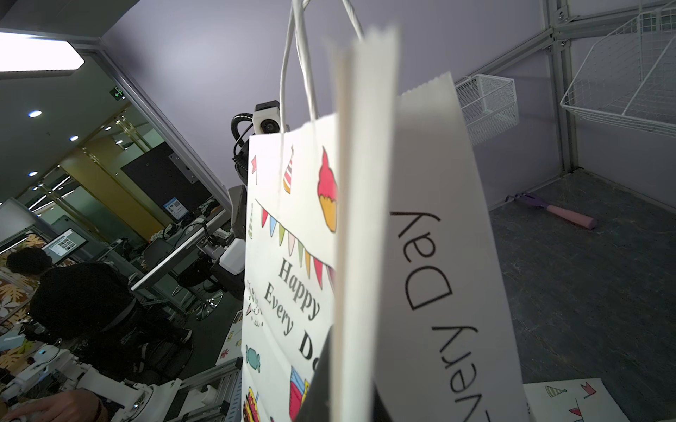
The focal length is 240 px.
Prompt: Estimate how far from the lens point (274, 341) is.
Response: ~0.158 m

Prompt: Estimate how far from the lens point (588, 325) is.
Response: ~0.449 m

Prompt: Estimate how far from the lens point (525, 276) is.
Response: ~0.568 m

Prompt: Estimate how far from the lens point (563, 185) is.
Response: ~0.698 m

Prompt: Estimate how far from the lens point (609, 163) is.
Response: ~0.617 m

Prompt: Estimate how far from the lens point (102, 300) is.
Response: ~1.985 m

